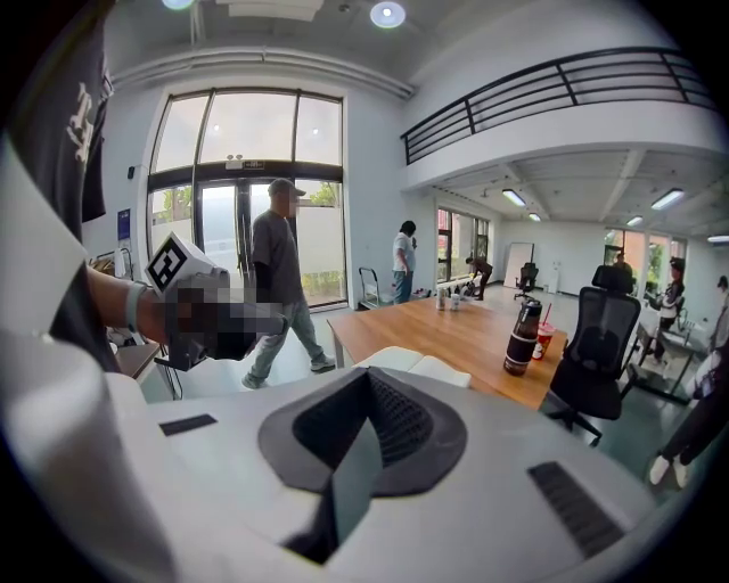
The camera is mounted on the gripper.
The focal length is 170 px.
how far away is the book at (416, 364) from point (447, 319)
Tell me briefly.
That's roughly 53 cm.
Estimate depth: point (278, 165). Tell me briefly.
Close to 245 cm.
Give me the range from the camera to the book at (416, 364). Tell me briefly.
It's about 52 cm away.
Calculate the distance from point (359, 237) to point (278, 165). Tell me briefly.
Best guess: 197 cm.
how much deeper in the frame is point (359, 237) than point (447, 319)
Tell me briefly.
218 cm behind.
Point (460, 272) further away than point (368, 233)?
yes
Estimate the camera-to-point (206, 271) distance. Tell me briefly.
Close to 18 cm.
